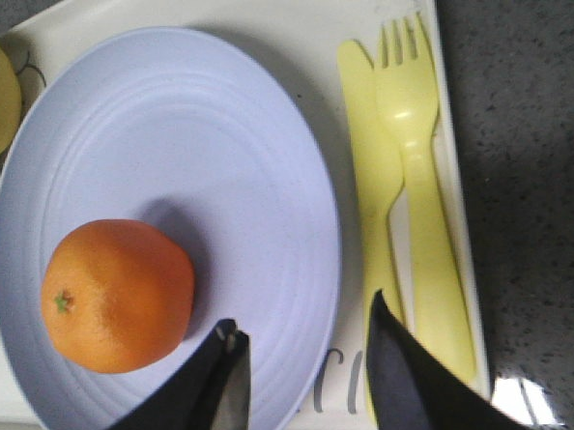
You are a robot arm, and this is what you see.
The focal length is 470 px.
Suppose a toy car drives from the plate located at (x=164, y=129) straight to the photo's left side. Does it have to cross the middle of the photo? no
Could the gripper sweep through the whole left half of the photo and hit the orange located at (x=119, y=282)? yes
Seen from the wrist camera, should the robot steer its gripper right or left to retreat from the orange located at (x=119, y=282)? right
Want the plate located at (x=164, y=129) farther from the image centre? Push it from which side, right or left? right
